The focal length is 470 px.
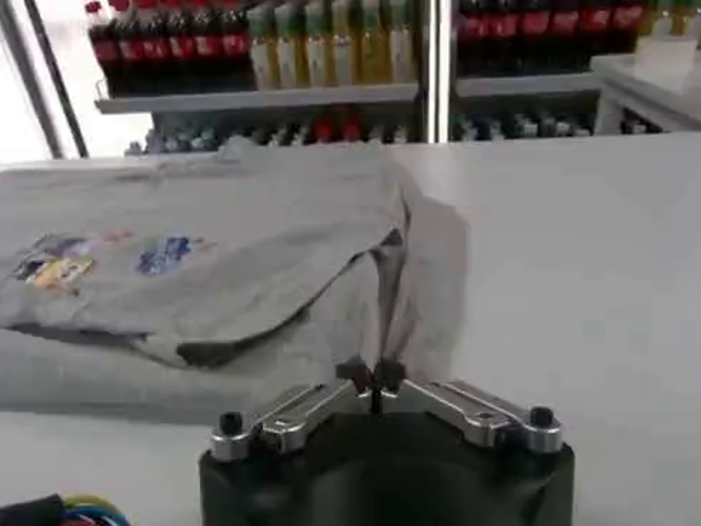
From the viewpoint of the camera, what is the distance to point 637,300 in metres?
0.270

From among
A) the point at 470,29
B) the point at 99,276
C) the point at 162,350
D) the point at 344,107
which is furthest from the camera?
the point at 344,107

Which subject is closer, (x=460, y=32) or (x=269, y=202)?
(x=269, y=202)

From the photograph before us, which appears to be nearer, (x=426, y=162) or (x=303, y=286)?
(x=303, y=286)

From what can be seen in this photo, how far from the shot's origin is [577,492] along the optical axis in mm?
173

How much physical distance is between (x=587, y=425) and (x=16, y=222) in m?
0.481

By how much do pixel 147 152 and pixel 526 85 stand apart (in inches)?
42.32

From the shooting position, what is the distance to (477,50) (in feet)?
3.922

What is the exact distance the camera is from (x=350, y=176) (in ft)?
1.566

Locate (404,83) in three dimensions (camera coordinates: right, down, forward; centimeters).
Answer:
(14.1, -46.1, 122.3)

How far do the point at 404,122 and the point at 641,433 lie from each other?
1343 millimetres

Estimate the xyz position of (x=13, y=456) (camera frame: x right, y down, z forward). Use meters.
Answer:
(-0.150, 0.086, 0.209)

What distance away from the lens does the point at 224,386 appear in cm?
22.9

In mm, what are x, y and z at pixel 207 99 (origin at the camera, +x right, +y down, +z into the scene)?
(-381, -435, 1275)

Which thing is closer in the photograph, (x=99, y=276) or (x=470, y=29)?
(x=99, y=276)

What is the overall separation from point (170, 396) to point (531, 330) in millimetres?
189

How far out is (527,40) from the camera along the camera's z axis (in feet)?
3.834

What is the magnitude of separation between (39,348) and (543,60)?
126.7 centimetres

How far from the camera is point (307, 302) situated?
271 mm

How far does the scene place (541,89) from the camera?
117.2 centimetres

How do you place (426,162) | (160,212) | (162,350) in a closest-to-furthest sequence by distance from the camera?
1. (162,350)
2. (160,212)
3. (426,162)

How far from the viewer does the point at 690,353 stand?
230mm

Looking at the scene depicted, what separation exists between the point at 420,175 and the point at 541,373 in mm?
281
